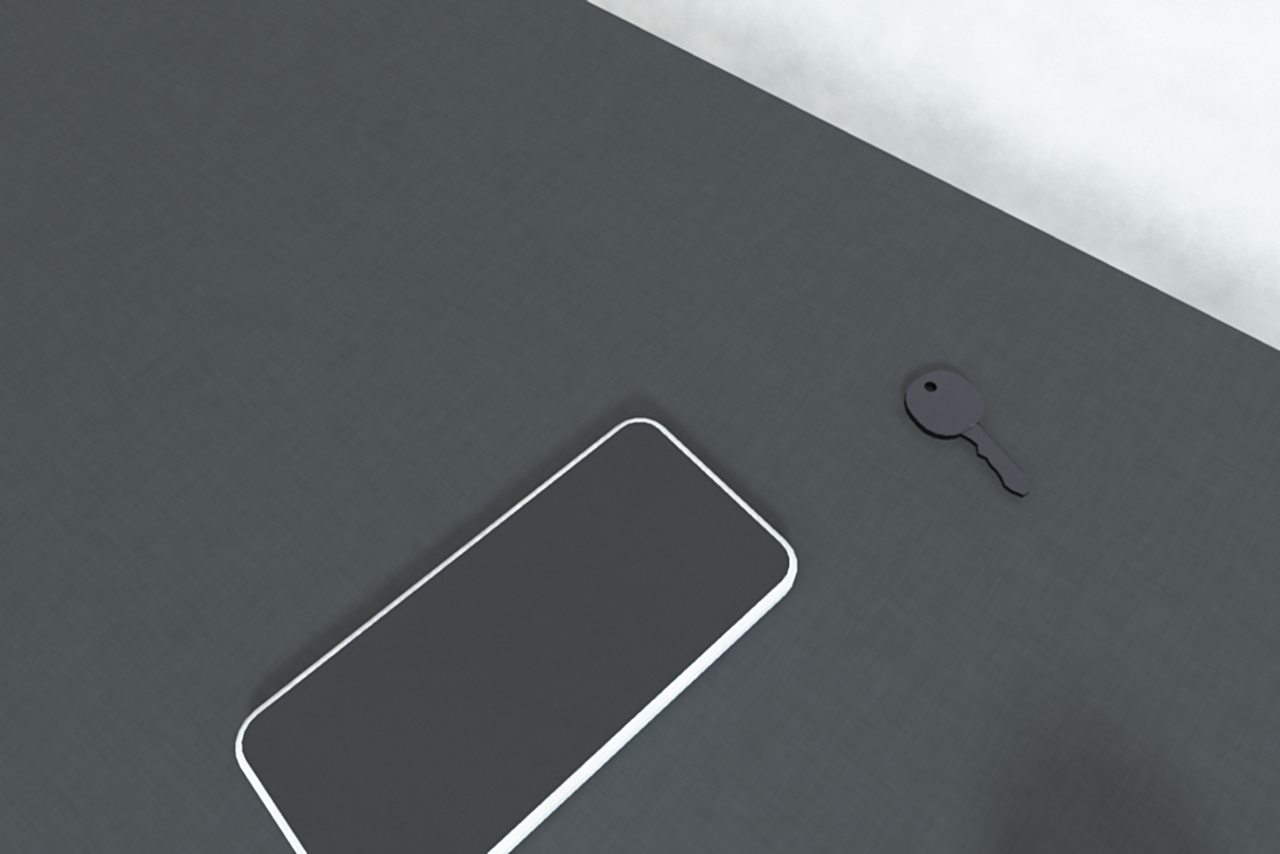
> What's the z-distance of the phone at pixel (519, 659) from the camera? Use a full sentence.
The distance from the camera to the phone at pixel (519, 659) is 0.252 metres.
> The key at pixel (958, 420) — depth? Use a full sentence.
Seen from the camera, the key at pixel (958, 420) lies at a depth of 0.291 metres.
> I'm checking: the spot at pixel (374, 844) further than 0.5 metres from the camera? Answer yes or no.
no
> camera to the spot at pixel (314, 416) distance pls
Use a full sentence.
The camera is separated from the spot at pixel (314, 416) by 0.302 metres.
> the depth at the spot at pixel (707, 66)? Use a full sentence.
Judging by eye, the spot at pixel (707, 66) is 0.381 metres from the camera.
